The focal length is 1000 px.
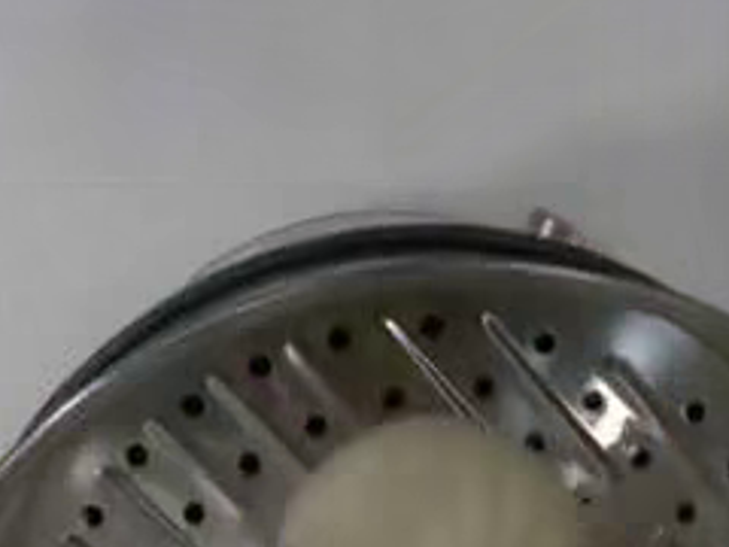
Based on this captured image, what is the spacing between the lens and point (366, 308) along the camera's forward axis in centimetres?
29.4

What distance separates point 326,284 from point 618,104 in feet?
0.797

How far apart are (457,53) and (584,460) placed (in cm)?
19.6

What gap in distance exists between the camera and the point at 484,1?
1.403 ft

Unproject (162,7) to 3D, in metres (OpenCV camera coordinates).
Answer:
(-0.082, -0.107, 0.417)

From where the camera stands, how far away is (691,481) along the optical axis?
31.0 centimetres

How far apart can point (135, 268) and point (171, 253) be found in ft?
0.055

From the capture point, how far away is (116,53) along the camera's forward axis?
41.7 centimetres

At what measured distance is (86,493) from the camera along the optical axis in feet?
0.966

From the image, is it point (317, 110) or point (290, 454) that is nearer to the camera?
point (290, 454)

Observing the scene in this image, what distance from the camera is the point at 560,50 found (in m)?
0.432

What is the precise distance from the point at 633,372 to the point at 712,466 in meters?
0.042

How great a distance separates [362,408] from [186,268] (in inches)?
6.12

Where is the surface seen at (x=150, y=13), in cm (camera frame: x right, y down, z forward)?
(-8.7, -10.5, 41.7)

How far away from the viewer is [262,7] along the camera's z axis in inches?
16.54

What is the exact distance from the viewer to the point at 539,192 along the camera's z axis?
17.13 inches

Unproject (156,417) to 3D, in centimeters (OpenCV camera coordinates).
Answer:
(-6.1, 4.3, 29.4)

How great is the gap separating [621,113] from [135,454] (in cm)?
26.1

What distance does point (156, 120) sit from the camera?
421mm
